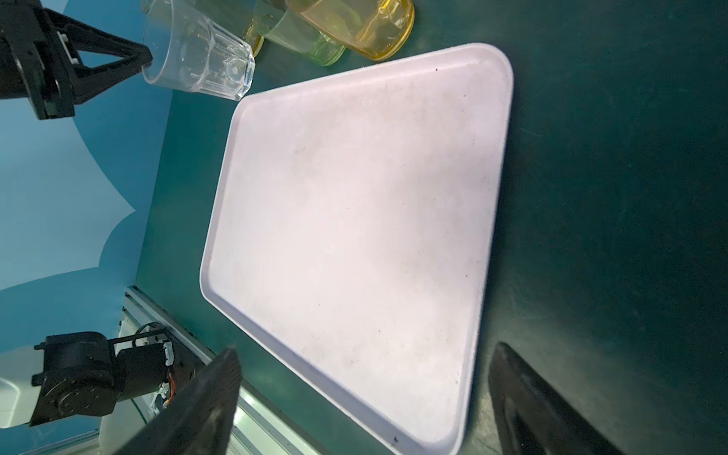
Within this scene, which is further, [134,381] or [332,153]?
[134,381]

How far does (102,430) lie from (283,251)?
26.69 inches

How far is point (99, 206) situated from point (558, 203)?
2.648ft

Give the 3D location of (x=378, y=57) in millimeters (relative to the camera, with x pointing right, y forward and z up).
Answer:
(14, 262, 152)

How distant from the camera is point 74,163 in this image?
56.6 centimetres

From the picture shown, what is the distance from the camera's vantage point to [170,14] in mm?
261

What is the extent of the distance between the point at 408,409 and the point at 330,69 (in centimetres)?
30.9

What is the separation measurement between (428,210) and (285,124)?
220 millimetres

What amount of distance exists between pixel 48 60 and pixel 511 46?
1.176 ft

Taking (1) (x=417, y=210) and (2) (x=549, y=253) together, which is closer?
(2) (x=549, y=253)

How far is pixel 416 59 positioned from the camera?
22.8 centimetres

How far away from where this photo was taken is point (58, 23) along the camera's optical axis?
21.9cm

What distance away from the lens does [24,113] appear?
1.664 ft

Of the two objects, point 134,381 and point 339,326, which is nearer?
point 339,326

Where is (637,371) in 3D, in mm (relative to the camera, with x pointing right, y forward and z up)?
(132, 150, -65)

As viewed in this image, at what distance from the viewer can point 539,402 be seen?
0.247 feet

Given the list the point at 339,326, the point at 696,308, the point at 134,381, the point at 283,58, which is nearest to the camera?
the point at 696,308

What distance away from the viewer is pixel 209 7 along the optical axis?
0.345 meters

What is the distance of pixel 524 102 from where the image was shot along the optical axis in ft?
0.611

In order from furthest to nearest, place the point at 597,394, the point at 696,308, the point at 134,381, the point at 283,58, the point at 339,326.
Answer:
the point at 134,381 → the point at 283,58 → the point at 339,326 → the point at 597,394 → the point at 696,308

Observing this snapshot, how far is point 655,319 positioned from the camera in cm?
14.6

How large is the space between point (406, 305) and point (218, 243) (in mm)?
312

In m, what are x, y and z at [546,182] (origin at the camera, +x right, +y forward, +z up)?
(0.111, 0.177, 0.026)
